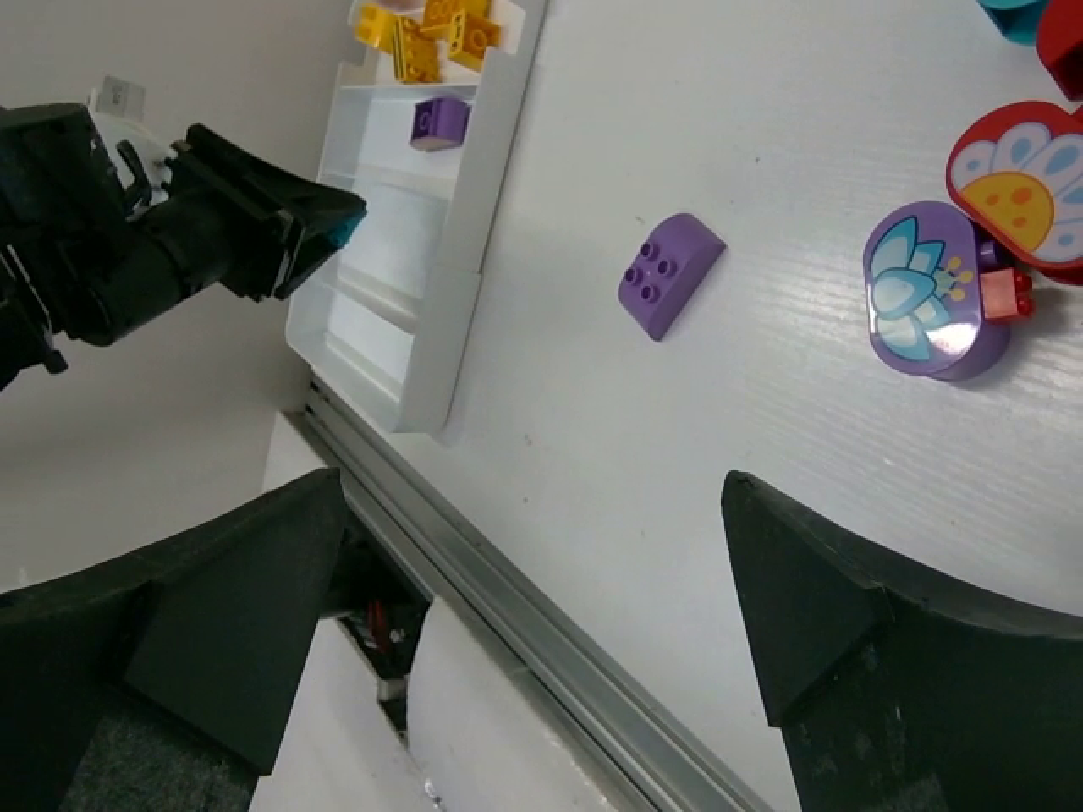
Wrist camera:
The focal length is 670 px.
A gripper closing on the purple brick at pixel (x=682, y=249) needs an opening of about 35mm.
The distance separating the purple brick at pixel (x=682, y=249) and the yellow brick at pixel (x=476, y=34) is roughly 270mm.
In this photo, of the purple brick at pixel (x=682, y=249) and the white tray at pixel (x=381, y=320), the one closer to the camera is the purple brick.
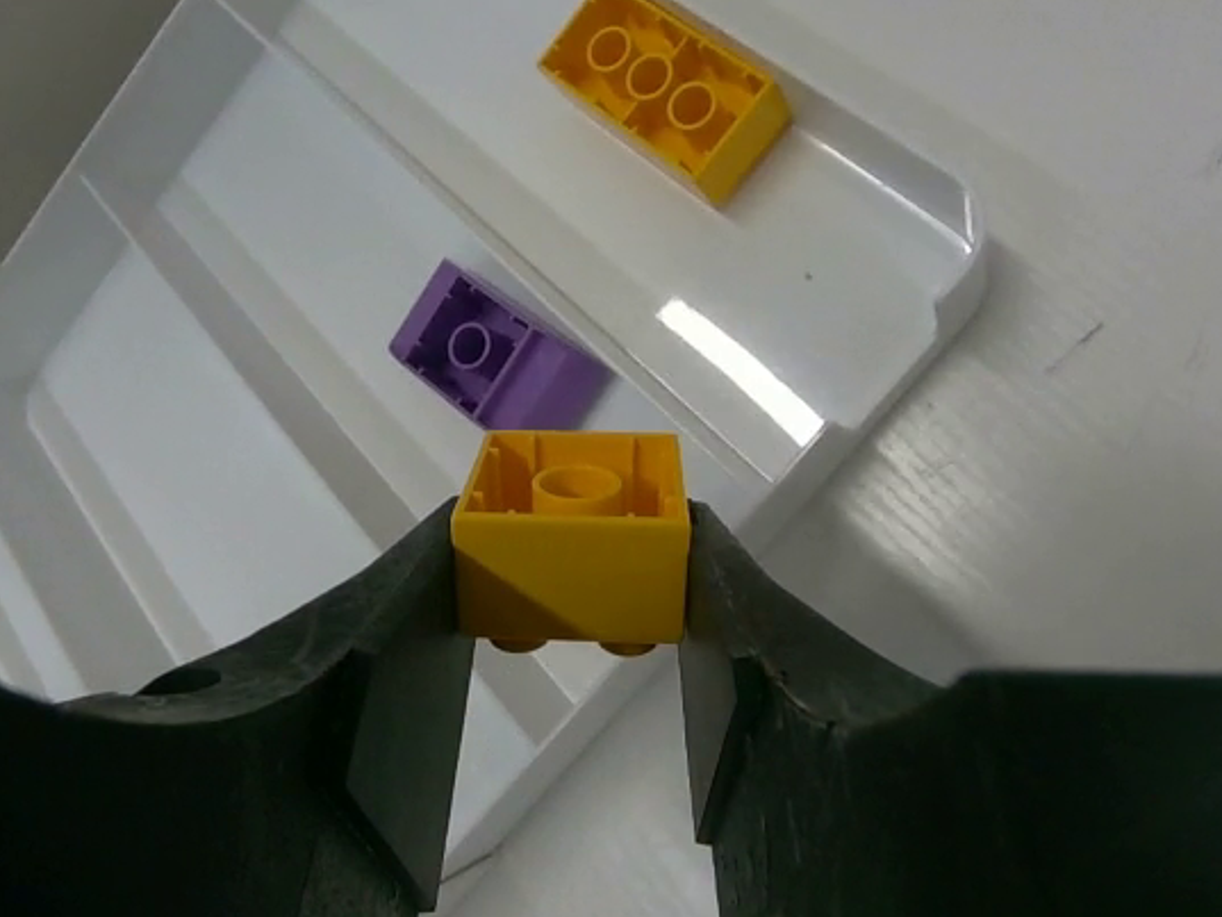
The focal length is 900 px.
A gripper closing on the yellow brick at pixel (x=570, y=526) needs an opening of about 32mm.
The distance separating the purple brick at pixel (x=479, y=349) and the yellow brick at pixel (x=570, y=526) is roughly 139mm.
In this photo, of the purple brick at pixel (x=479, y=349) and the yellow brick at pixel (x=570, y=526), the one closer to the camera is the yellow brick.
